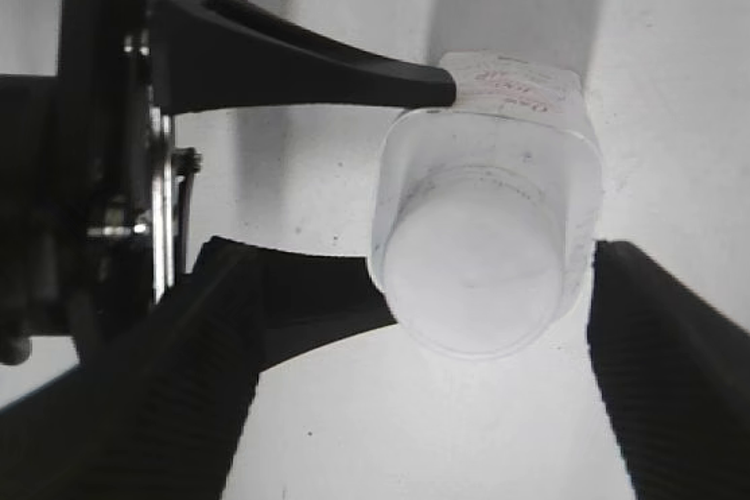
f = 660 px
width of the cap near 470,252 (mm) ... 36
